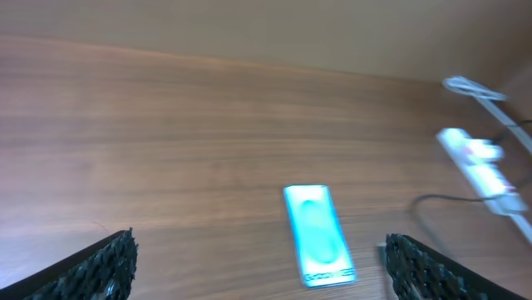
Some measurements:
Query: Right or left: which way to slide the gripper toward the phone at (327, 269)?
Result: Right.
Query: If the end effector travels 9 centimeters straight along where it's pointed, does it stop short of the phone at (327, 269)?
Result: Yep.
